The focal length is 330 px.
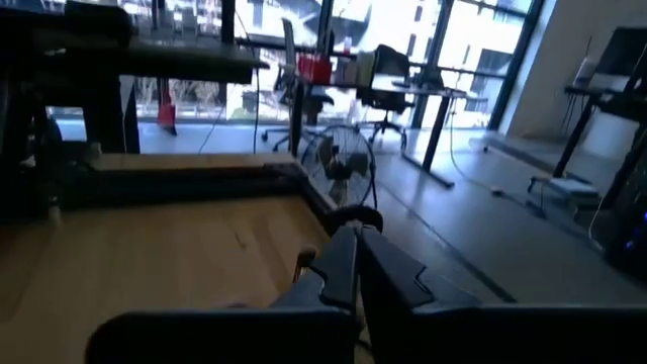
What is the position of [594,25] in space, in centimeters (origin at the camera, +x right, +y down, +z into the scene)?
(349.4, -208.2, 431.9)

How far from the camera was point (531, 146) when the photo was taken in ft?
14.56

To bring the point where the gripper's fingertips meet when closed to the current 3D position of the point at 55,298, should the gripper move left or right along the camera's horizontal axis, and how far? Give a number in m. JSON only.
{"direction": "left", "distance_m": 0.248}

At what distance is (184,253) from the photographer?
1.180 feet

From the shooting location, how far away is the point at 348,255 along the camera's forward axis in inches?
3.21

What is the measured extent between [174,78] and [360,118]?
9.764 feet

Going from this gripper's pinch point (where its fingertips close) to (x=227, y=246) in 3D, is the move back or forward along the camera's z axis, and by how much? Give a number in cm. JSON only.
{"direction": "forward", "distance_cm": 27.3}

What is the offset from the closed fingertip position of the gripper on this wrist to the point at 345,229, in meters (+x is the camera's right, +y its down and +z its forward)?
(-0.006, -0.004, -0.005)

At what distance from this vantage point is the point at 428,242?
206.6cm

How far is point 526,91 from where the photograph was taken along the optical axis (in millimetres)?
4564

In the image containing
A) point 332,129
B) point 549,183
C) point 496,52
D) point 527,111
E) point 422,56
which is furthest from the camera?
point 527,111

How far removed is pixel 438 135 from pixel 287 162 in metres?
2.72

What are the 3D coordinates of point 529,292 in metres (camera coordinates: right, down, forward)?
(1.069, 0.589, 1.759)

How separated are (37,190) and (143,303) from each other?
0.20 m

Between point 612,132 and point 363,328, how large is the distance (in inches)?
197.33

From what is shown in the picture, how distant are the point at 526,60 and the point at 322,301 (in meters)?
5.42

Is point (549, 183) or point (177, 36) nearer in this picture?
point (177, 36)

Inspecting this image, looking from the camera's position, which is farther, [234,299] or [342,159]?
[342,159]

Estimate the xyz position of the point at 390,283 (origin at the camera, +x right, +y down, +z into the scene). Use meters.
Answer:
(0.013, 0.021, 0.069)

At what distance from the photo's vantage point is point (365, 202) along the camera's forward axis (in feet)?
7.33

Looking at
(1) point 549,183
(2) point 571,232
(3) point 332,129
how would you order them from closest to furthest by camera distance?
(3) point 332,129 < (2) point 571,232 < (1) point 549,183

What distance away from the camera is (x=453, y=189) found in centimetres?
290.1

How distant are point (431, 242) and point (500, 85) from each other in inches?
141.28

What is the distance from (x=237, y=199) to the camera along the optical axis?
47.9 cm

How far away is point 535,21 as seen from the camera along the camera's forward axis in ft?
14.14

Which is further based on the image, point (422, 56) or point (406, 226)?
point (422, 56)

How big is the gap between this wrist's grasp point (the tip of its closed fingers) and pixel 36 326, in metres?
0.30
